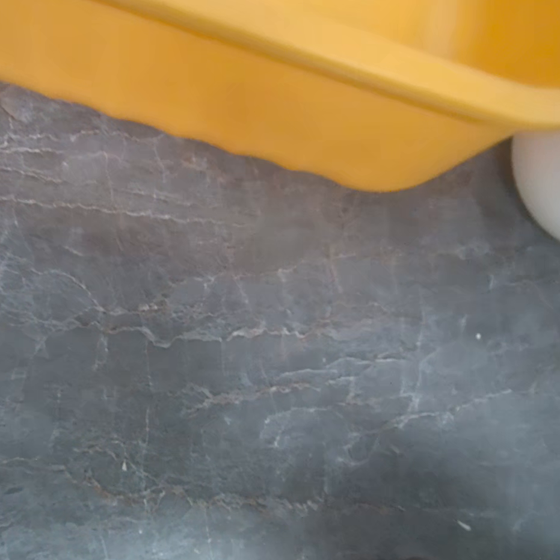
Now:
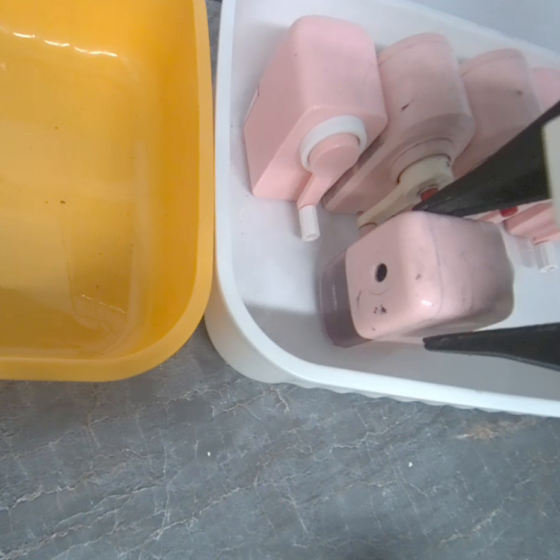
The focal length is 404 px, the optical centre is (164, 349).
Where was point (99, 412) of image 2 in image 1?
[345, 246]
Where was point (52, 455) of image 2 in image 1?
[282, 286]
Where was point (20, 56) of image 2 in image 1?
out of view
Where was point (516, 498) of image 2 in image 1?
out of view
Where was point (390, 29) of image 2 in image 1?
out of view
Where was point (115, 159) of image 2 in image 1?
out of view
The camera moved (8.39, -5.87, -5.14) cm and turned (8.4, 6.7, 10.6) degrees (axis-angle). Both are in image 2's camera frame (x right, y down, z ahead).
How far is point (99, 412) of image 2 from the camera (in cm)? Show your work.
Match in image 1: (345, 246)
Lens distortion: small, but non-square pixels can throw off triangulation
Depth ≈ 22.6 cm
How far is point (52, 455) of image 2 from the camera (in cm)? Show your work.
Match in image 1: (282, 286)
Lens distortion: small, but non-square pixels can throw off triangulation
Depth ≈ 21.5 cm
